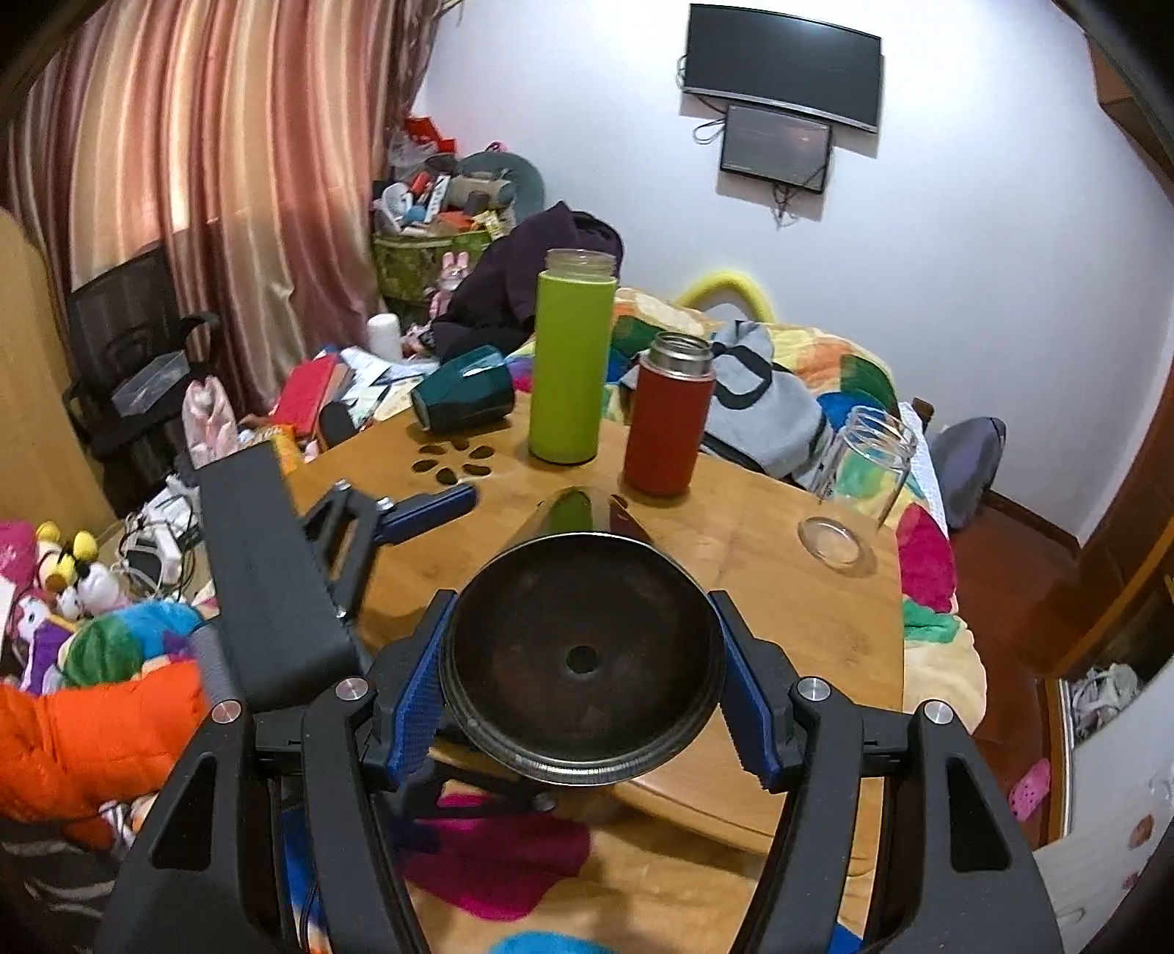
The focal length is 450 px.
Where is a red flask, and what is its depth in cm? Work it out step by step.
Location: (668, 414)
Edge pixels: (629, 412), (706, 420)
Size in pixels = sqrt((706 - 629)^2 + (420 - 412)^2) = 77 px
Actual size: about 6.1 cm
Depth = focal length * actual size / size in pixels = 450 * 6.1 / 77 = 35.6 cm
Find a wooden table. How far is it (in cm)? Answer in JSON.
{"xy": [771, 557], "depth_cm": 32.9}
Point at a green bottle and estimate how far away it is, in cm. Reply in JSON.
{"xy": [571, 362], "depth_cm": 35.5}
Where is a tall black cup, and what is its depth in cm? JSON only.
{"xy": [582, 660], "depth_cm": 11.3}
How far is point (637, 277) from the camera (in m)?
1.802
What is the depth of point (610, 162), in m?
1.537
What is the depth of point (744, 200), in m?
1.405
